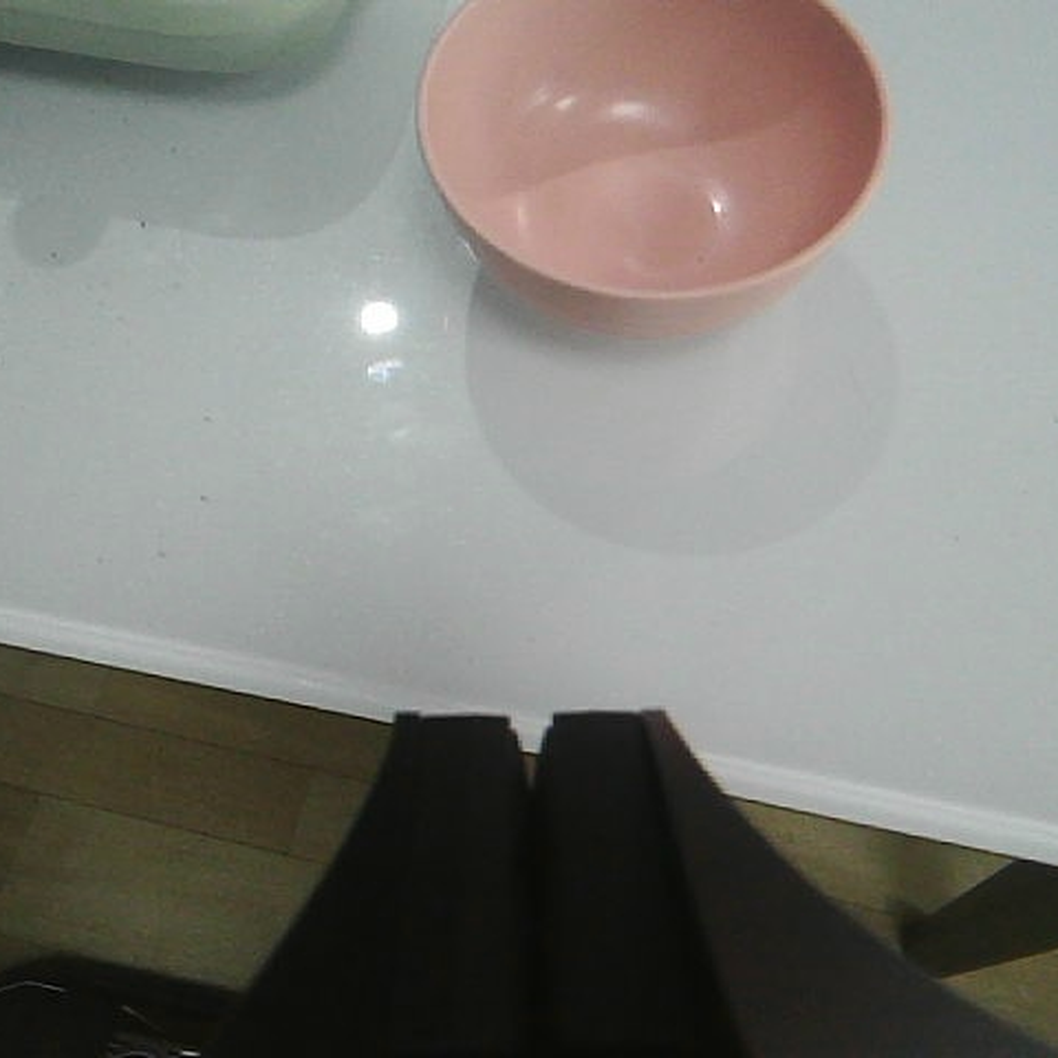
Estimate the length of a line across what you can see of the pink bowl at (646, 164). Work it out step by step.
Physical size ≈ 13.0 cm
Edges: (430, 168), (878, 168)
Apparent size = 878 - 430 = 448 px
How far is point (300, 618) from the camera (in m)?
0.32
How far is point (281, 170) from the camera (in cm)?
38.0
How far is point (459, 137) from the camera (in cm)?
34.9
